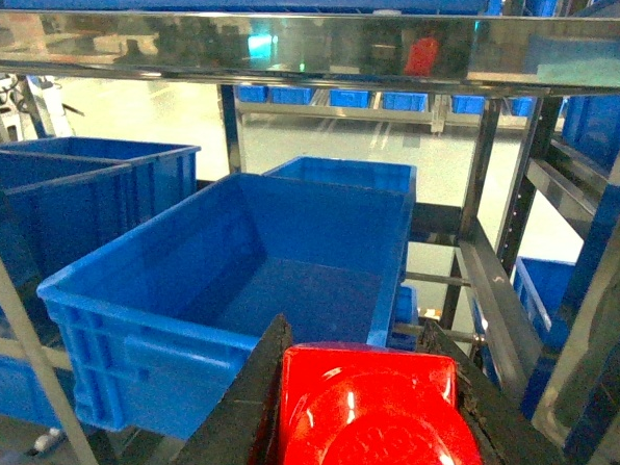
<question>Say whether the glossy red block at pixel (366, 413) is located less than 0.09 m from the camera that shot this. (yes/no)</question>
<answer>yes</answer>
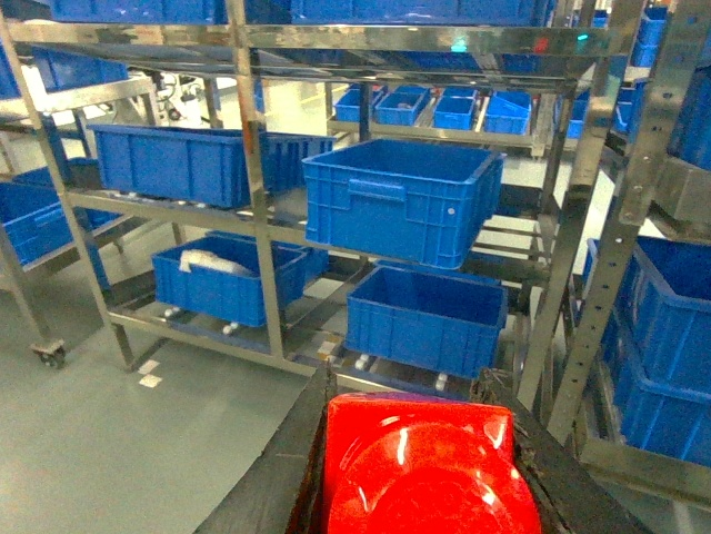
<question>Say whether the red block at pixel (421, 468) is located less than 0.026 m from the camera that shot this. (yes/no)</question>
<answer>no</answer>
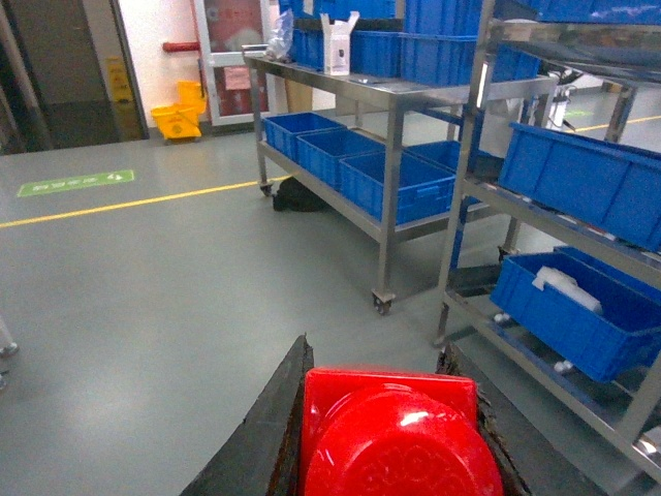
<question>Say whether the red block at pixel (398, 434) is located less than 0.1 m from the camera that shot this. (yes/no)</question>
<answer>yes</answer>
